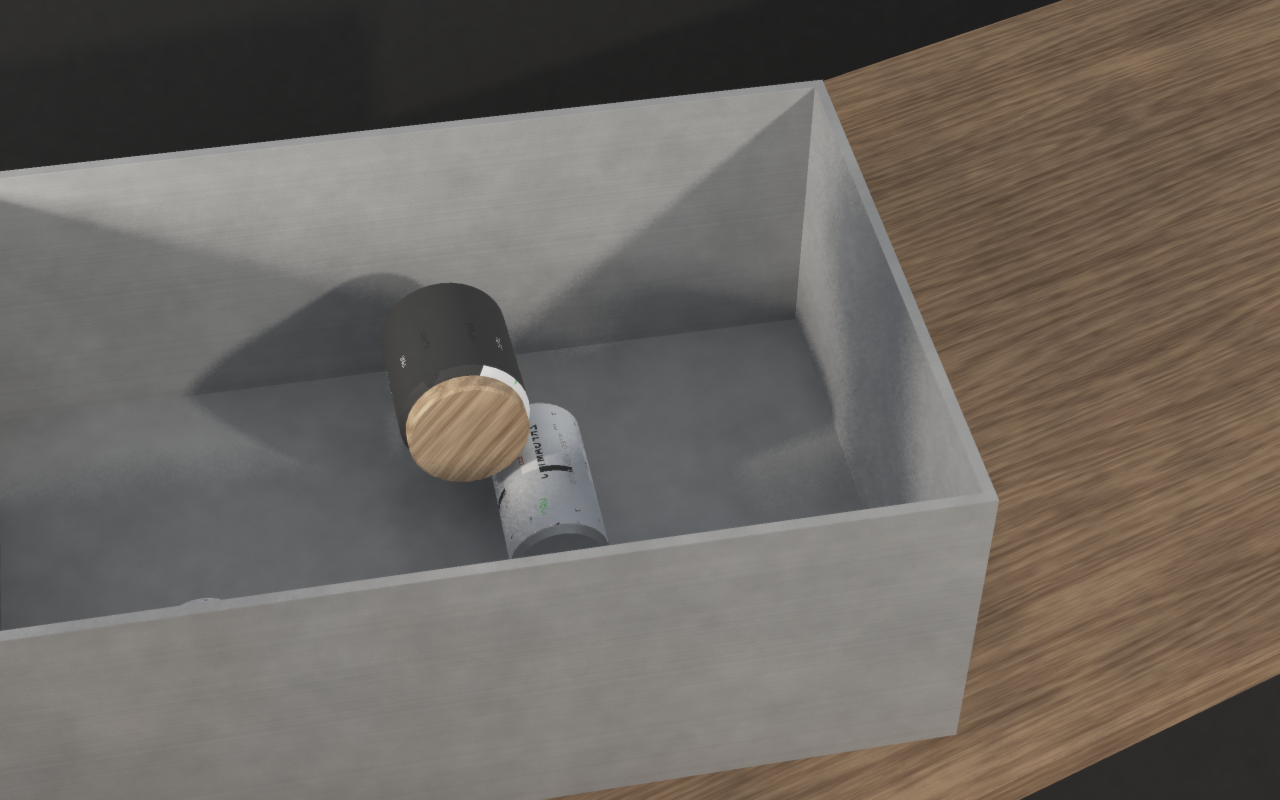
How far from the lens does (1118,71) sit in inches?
78.12

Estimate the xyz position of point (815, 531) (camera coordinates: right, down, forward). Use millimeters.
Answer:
(99, 74, 1317)

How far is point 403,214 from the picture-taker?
5.275 feet

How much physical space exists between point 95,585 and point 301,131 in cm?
69.3

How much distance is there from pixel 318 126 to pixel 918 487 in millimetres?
880

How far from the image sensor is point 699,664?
1.382 meters

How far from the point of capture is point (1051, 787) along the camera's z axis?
2514mm

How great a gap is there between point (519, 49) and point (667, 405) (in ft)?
2.089

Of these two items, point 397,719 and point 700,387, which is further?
point 700,387

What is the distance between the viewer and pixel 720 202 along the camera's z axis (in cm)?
165.8

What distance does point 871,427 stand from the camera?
1569 millimetres

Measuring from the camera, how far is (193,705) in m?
1.316

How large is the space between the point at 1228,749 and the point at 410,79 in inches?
45.65

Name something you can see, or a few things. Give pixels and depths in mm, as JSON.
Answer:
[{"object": "can", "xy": [549, 490], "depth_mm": 1536}]

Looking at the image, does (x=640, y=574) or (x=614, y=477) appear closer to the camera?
(x=640, y=574)

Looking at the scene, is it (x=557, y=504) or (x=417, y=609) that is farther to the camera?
(x=557, y=504)

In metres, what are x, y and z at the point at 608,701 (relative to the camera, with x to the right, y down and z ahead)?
(-0.019, 0.179, 1.389)

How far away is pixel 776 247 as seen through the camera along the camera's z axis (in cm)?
169.9
